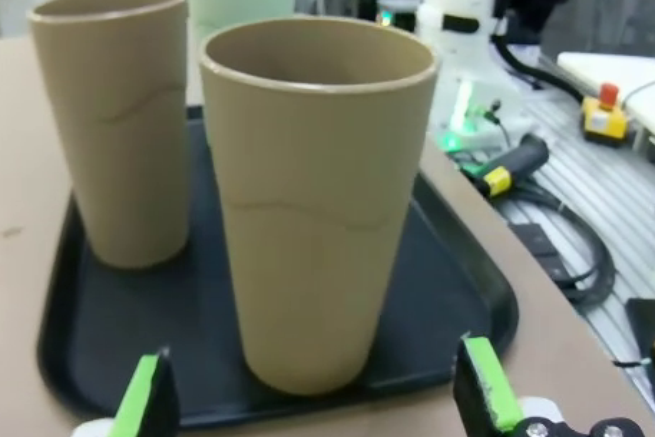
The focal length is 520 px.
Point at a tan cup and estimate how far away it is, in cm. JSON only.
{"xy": [320, 99], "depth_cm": 15.0}
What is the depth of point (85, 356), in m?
0.253
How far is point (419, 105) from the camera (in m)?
0.165
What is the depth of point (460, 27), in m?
0.708
